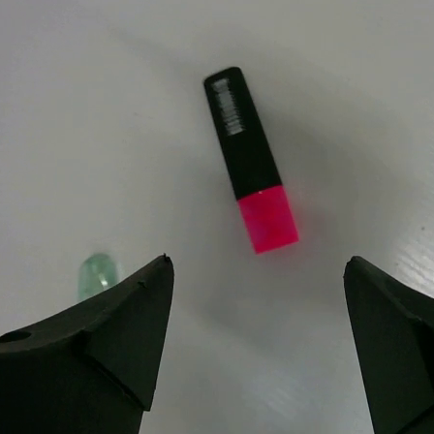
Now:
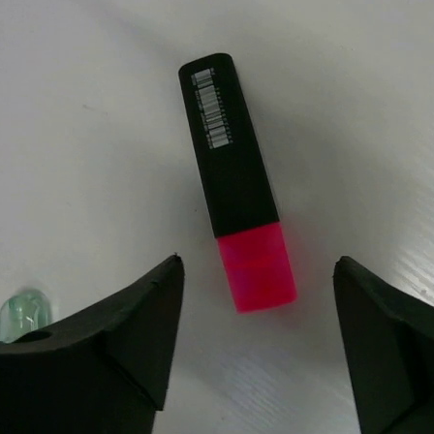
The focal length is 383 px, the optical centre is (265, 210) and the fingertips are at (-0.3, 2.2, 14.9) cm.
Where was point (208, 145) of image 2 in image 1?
[227, 133]
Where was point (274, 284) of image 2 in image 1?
[281, 229]
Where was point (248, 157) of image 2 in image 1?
[257, 141]
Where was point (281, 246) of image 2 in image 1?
[285, 203]
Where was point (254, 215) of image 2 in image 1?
[263, 182]
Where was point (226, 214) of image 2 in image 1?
[242, 182]
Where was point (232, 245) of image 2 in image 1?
[248, 204]
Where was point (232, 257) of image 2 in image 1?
[249, 213]
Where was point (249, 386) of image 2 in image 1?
[264, 314]
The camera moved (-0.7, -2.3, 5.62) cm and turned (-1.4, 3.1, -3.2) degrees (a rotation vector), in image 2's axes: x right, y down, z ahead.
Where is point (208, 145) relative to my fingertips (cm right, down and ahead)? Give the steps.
In image 1: (227, 133)
Lens distortion: small
Corrected for the turn = (227, 133) rotated by (1.4, -3.1, 3.2) degrees = (210, 120)
Shift in y = 120 − 145 = -25 px
Pixels from centre = 120 − 210 = -90 px
Depth = (focal length × move down − pixels from centre × move ahead) ÷ shift = (383 × (-2.3) − (-90) × 5.62) ÷ (-25) = (-880.9 − (-505.8)) ÷ (-25) = -375.1 ÷ (-25) = 15.0 cm
Right of the camera = (x − centre x) × depth ÷ focal length = (208 − 265) × 15.0 ÷ 383 = -2.2 cm
Down from the camera = (y − centre y) × depth ÷ focal length = (145 − 210) × 15.0 ÷ 383 = -2.5 cm
Offset = (right, down, depth) − fingertips = (-2.2, -2.5, 15.0) − (-0.3, 2.2, 14.9) = (-1.9, -4.7, 0.1) cm
If I closed now, would that point be between the fingertips? no
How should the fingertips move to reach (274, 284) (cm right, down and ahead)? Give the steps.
In image 1: (281, 229)
Lens distortion: small
Corrected for the turn = (281, 229) rotated by (1.4, -3.1, 3.2) degrees = (259, 220)
Shift in y = 220 − 284 = -64 px
Pixels from centre = 220 − 210 = 10 px
Depth = (focal length × move down − pixels from centre × move ahead) ÷ shift = (383 × (-2.3) − 10 × 5.62) ÷ (-64) = (-880.9 − 56.2) ÷ (-64) = -937.1 ÷ (-64) = 14.6 cm
Right of the camera = (x − centre x) × depth ÷ focal length = (274 − 265) × 14.6 ÷ 383 = 0.3 cm
Down from the camera = (y − centre y) × depth ÷ focal length = (284 − 210) × 14.6 ÷ 383 = 2.8 cm
Offset = (right, down, depth) − fingertips = (0.3, 2.8, 14.6) − (-0.3, 2.2, 14.9) = (0.6, 0.6, -0.3) cm
If I closed now, would that point be between the fingertips? yes
